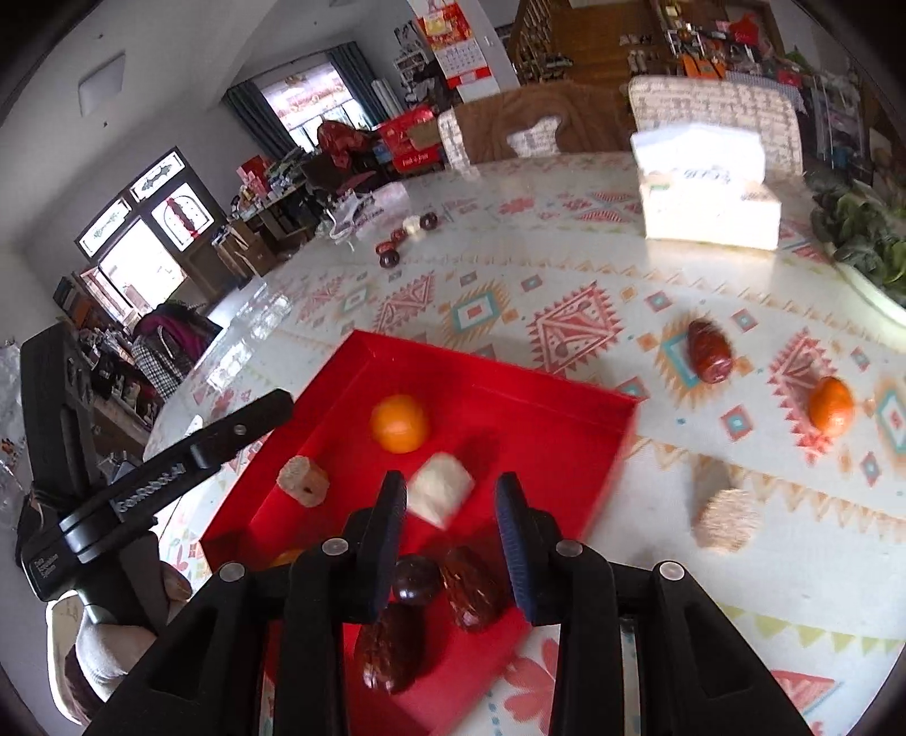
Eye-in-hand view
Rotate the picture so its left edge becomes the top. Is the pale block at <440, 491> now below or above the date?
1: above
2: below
1
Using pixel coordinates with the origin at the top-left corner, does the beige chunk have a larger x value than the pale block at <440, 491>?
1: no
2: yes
2
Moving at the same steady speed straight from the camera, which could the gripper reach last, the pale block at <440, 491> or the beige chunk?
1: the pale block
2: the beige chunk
1
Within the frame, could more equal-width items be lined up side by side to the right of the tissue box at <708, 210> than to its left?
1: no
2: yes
1
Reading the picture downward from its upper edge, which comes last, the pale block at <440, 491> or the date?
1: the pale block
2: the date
1
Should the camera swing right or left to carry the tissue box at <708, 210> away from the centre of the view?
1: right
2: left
2
